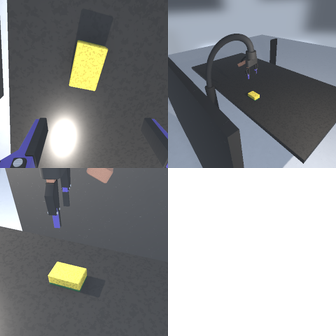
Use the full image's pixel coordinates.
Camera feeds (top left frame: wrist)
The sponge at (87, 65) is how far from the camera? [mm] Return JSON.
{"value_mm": 255}
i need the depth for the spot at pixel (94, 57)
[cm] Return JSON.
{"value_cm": 25}
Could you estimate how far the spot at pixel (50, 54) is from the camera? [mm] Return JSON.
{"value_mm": 276}
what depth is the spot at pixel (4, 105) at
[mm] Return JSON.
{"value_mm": 1101}
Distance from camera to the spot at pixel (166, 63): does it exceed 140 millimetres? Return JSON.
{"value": true}
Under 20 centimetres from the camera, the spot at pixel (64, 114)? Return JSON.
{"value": false}
